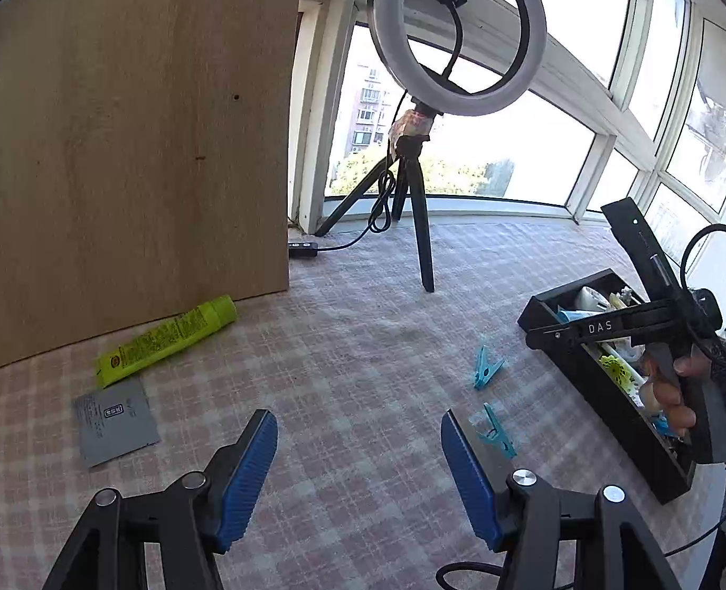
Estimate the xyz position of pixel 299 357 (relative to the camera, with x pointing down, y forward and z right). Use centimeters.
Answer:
(5.6, 28.3, -5.7)

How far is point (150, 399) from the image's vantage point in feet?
0.711

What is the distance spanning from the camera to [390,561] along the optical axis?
6.32 inches

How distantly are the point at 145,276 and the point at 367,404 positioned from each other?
0.236 m

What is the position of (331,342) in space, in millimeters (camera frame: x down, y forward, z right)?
(45, 304, -29)

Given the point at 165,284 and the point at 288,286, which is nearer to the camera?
the point at 165,284

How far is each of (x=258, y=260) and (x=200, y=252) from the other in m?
0.060

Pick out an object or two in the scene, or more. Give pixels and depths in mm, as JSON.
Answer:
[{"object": "black tripod", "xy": [422, 224], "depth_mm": 377}, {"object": "wooden board", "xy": [118, 156], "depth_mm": 196}, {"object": "container", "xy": [604, 409], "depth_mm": 280}, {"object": "grey sachet", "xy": [115, 422], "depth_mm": 185}, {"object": "switch", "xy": [303, 248], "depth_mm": 391}, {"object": "green tube", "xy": [166, 340], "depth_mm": 250}]

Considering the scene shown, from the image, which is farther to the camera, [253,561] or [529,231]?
[529,231]

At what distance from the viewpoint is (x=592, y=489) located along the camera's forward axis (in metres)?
0.213

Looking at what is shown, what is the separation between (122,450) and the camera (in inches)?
6.82

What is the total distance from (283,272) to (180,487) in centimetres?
28.5

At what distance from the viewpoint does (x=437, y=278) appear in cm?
42.3

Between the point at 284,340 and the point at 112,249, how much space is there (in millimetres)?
188

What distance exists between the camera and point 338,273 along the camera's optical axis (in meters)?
0.389

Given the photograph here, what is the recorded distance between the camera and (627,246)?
167 millimetres

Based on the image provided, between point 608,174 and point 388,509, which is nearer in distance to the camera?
point 388,509

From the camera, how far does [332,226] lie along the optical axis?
0.476m
